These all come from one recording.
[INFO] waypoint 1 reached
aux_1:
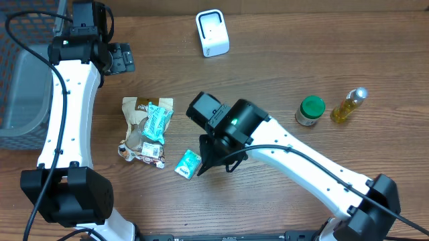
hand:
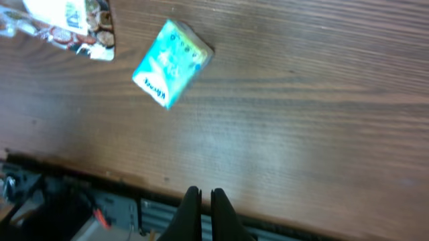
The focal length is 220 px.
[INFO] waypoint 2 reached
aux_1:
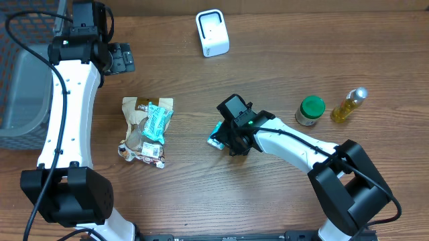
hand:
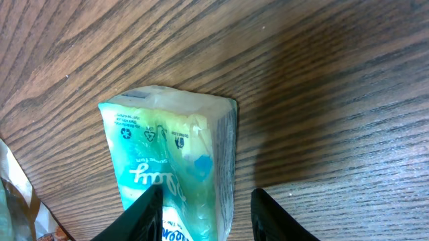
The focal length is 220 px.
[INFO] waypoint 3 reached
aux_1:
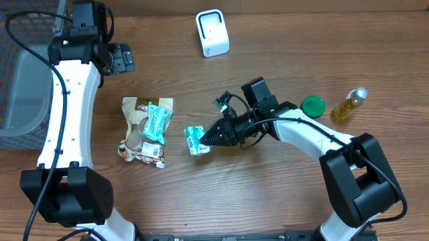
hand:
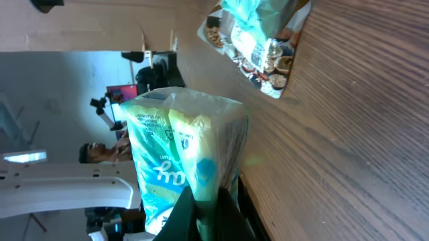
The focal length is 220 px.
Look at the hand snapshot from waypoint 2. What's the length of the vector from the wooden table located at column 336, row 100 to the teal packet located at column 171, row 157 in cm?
6.4 cm
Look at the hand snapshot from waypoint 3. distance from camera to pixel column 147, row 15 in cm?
75.8 cm
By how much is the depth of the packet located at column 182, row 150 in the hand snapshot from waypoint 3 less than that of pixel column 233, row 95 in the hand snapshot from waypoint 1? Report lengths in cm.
15.5 cm
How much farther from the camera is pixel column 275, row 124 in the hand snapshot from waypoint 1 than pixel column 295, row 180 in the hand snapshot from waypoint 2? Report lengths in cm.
14.4 cm
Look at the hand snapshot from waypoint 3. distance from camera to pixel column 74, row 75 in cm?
311.9 cm
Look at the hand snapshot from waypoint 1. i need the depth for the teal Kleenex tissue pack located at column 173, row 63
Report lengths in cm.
20.7 cm
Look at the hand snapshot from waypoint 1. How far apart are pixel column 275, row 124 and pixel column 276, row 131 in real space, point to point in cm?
0.9 cm
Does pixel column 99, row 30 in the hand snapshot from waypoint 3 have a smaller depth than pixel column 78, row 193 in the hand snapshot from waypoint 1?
no
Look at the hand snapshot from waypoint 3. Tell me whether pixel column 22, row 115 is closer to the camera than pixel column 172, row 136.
no
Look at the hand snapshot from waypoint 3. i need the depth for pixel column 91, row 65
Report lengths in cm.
316.8 cm
